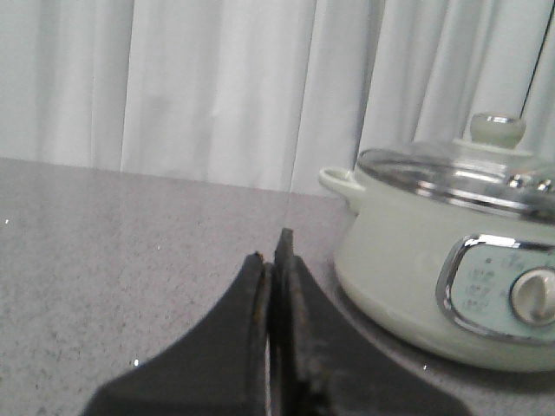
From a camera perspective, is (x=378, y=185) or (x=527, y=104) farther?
(x=527, y=104)

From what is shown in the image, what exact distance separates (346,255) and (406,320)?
3.20 inches

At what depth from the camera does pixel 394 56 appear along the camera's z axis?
2.429 ft

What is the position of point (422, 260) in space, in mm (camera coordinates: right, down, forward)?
(111, 55, 327)

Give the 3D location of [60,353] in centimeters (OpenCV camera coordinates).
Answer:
(-15.2, 11.5, 30.0)

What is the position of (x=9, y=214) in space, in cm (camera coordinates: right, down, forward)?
(-33.2, 3.2, 53.2)

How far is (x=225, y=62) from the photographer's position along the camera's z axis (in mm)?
738

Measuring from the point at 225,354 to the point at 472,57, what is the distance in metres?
0.814

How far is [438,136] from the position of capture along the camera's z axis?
0.792 meters

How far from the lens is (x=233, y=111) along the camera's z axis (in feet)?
2.499

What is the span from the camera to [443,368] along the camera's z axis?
1.123 feet

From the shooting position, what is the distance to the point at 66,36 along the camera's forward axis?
709 millimetres

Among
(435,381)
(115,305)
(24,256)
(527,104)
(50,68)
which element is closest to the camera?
(435,381)

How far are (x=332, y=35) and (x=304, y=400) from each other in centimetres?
73.2

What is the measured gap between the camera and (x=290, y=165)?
0.795m

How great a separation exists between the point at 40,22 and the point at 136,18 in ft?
0.515

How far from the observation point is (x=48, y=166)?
76.9cm

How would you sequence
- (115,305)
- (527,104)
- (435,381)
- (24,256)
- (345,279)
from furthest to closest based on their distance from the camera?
(527,104), (24,256), (345,279), (115,305), (435,381)

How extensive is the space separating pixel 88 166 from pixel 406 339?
2.095 ft

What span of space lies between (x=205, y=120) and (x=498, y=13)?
531mm

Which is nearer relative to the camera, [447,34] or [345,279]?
[345,279]

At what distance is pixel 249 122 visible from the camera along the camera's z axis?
768 millimetres

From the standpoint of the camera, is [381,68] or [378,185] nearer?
[378,185]
